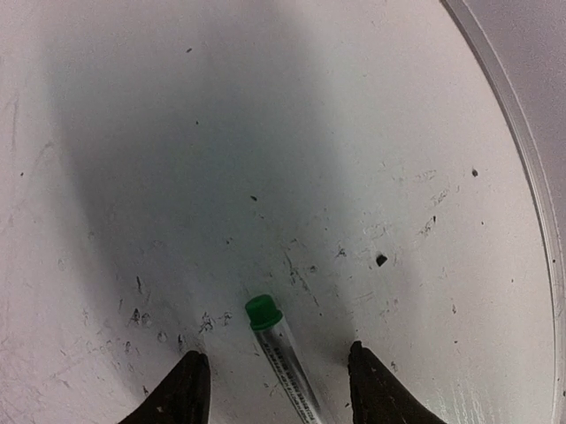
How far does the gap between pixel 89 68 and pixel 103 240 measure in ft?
0.211

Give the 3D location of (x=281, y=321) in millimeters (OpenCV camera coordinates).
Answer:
(2, 35, 94)

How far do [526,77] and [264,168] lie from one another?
11.0 centimetres

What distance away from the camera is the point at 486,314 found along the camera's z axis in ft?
0.313

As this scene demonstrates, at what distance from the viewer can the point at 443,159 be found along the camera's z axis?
0.301 feet

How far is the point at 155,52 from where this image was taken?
0.090 meters

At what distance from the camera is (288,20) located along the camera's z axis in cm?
8.9

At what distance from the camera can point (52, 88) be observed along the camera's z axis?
0.090 meters

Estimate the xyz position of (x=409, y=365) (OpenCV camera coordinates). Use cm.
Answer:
(4.9, 5.6, 9.6)

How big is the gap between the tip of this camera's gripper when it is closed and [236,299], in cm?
2.8

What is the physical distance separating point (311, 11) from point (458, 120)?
64 millimetres

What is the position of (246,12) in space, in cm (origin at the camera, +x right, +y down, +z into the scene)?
(-1.0, -6.9, 8.9)

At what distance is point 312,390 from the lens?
0.317ft

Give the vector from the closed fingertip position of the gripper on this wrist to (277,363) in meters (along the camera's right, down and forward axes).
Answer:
(-0.002, -0.001, 0.000)

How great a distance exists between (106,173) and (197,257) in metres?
0.043

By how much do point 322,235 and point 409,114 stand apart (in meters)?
0.050

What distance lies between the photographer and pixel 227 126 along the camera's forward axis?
91 mm

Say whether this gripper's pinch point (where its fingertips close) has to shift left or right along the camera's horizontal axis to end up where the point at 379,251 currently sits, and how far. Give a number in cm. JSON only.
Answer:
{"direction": "right", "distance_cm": 3.1}

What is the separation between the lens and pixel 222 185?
92 mm

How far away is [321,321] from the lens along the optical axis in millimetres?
95

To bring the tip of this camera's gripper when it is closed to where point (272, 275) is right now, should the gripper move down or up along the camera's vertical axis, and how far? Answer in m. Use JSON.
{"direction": "up", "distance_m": 0.032}
